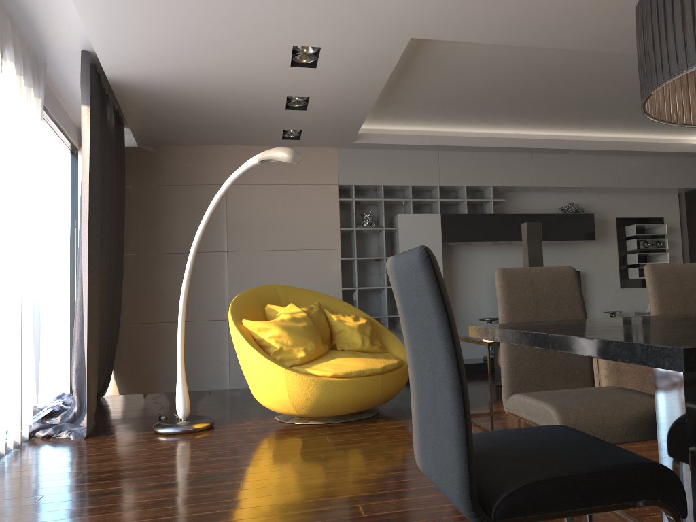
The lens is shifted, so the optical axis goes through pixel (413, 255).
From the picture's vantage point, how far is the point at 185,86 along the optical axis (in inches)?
177

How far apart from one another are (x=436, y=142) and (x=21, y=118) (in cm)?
386

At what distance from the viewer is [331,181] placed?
643 cm

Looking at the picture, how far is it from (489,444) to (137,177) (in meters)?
5.64

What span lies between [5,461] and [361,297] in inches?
151

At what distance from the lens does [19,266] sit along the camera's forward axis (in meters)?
3.79

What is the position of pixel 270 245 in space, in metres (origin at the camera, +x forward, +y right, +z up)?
(6.22, -1.49, 0.10)

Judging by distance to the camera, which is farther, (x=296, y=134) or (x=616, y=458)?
(x=296, y=134)

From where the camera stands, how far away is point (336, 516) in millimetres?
2373

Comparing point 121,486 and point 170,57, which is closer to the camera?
point 121,486

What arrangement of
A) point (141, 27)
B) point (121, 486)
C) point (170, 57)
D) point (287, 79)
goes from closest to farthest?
point (121, 486) < point (141, 27) < point (170, 57) < point (287, 79)

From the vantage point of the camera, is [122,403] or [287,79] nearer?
[287,79]

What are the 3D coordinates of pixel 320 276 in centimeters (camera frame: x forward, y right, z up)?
(632, -99, -22)

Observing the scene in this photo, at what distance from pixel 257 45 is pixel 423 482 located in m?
2.81

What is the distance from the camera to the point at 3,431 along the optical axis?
3525mm

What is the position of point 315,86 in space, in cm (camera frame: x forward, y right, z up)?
(460, -75, 130)

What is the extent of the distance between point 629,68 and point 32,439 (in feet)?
17.3

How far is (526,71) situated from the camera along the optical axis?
4946mm

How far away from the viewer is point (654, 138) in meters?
7.34

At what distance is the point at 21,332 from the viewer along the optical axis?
3.96m

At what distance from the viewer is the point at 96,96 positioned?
4470mm

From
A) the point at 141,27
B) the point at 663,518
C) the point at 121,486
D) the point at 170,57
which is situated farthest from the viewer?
the point at 170,57

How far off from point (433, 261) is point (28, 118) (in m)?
4.02
